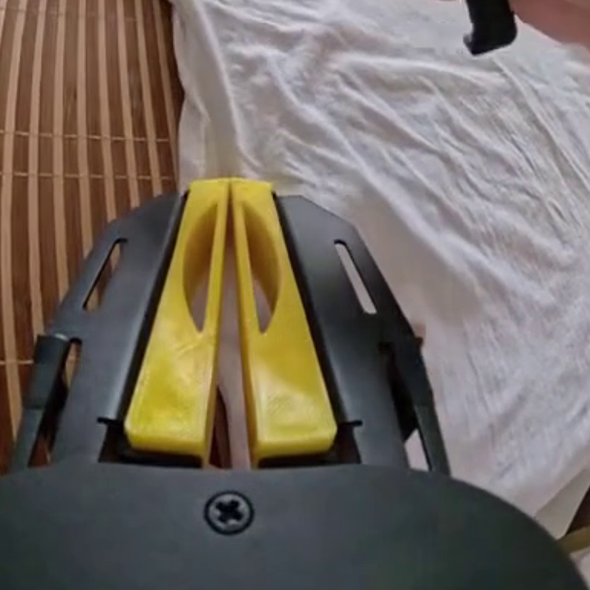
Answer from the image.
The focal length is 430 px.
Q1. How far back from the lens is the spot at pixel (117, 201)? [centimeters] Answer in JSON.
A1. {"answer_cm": 20.5}

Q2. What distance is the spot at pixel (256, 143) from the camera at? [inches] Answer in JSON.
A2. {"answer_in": 9.7}

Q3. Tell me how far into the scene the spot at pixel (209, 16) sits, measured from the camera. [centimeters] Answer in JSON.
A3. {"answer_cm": 24.8}

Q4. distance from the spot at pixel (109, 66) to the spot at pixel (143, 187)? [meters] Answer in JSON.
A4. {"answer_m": 0.081}

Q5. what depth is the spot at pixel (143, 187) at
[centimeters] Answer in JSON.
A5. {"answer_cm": 21.4}

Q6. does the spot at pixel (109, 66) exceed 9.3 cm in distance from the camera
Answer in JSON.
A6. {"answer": true}

